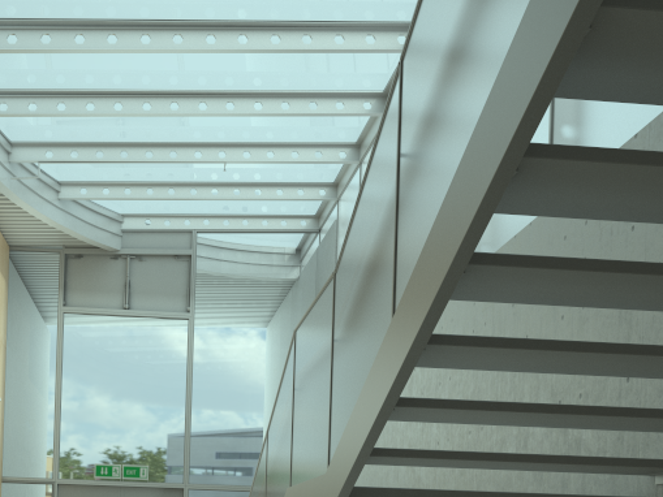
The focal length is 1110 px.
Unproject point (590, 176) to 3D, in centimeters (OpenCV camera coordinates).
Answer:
(69, -18, 319)

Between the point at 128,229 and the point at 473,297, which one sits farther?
the point at 128,229

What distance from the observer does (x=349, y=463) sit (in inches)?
187

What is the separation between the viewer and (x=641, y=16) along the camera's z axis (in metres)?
2.67

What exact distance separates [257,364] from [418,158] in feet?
44.1

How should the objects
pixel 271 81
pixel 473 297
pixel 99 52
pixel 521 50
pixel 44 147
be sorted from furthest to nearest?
pixel 44 147 > pixel 271 81 > pixel 99 52 > pixel 473 297 > pixel 521 50

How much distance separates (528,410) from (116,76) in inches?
338

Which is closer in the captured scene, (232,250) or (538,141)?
(538,141)

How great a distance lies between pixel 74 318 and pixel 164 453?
97.0 inches

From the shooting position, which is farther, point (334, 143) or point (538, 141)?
point (334, 143)

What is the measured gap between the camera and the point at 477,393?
332 inches

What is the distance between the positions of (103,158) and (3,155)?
3.93 feet

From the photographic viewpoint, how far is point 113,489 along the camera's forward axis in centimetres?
1642

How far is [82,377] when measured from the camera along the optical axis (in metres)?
16.7

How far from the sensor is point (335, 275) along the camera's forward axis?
18.6 ft

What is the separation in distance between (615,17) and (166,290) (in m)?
15.0

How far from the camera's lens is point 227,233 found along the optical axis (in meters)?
17.7

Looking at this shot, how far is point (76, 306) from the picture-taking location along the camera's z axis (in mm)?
17056

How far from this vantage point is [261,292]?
1752 cm

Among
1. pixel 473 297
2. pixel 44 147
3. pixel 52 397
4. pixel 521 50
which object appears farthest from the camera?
pixel 52 397

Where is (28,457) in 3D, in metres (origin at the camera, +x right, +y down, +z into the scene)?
(-4.58, 3.06, 16.30)

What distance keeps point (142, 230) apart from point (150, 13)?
705 centimetres

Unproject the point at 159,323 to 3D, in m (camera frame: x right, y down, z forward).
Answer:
(-2.63, 1.12, 17.14)
